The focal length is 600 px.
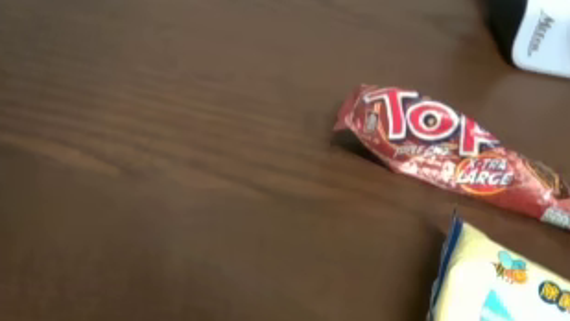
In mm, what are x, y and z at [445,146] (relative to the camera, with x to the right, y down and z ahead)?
(92, -8, 338)

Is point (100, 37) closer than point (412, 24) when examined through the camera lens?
Yes

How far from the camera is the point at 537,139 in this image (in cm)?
40.9

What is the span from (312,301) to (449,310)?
2.54 inches

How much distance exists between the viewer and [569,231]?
0.34 m

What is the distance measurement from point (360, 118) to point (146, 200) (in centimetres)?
12.2

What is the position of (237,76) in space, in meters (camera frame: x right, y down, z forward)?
(-0.028, -0.051, 0.388)

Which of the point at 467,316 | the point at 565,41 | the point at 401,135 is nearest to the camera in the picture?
the point at 467,316

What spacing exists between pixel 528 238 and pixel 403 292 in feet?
0.32

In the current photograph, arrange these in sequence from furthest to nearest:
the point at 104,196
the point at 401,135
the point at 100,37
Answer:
the point at 100,37 → the point at 401,135 → the point at 104,196

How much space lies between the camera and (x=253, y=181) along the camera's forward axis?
320 millimetres

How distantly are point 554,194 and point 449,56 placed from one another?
0.562 feet

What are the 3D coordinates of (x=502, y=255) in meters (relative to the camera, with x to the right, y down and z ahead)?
(0.099, 0.043, 0.260)

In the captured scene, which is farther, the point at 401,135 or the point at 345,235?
the point at 401,135

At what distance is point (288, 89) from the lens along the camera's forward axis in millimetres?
388

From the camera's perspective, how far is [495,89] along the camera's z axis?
446 millimetres

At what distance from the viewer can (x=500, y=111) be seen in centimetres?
42.5

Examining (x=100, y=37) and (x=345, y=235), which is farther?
(x=100, y=37)

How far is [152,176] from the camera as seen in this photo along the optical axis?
0.31 meters

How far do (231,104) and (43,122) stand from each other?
10.1cm

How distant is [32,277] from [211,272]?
2.82 inches

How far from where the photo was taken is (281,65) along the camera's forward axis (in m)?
0.41

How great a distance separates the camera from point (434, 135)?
0.34 m
